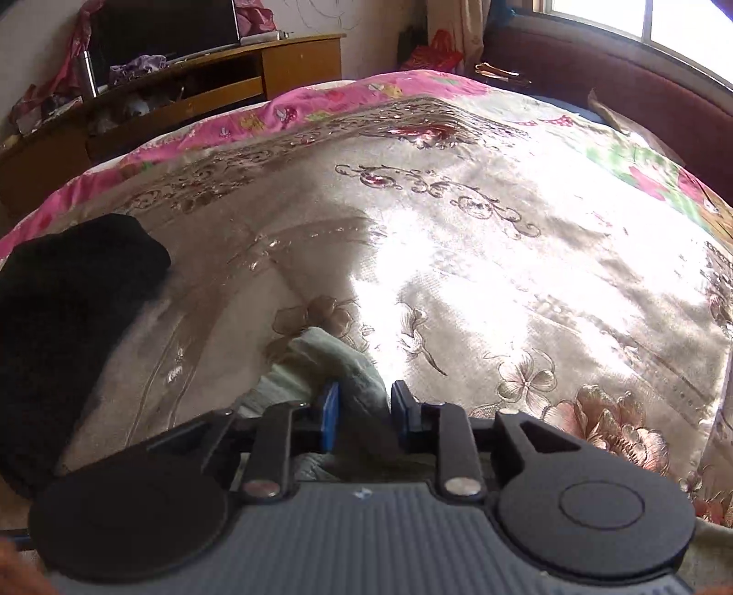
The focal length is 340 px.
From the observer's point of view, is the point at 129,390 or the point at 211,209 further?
the point at 211,209

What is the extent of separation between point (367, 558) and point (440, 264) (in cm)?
23.5

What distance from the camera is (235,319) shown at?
218 millimetres

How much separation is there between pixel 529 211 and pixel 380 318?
0.723 ft

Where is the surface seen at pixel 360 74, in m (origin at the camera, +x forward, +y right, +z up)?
(1.745, -0.003, 1.436)

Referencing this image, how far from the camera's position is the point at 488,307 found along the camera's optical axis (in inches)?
9.14

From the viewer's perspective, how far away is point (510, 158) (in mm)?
403

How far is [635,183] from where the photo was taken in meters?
0.42

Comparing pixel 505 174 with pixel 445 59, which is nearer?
pixel 505 174

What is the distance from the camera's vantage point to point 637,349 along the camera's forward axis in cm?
20.1

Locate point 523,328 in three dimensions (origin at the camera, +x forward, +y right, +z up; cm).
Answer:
(22.0, 11.3, -1.4)

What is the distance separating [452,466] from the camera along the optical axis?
63 millimetres

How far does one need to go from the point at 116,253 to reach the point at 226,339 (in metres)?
0.14

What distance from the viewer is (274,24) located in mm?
1227

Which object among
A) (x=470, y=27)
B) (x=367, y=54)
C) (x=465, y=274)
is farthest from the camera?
(x=367, y=54)

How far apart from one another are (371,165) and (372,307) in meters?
0.20

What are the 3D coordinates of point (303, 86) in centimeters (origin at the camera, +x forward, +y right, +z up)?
(107.6, -21.5, 83.4)

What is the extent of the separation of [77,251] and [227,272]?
0.16 meters

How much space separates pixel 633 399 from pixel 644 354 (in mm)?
48

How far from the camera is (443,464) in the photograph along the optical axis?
64 millimetres

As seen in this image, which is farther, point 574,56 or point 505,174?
point 574,56

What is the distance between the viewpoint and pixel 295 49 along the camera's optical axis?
3.170 feet

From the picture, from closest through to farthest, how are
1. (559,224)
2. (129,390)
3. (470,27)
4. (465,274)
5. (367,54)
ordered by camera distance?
(129,390)
(465,274)
(559,224)
(470,27)
(367,54)
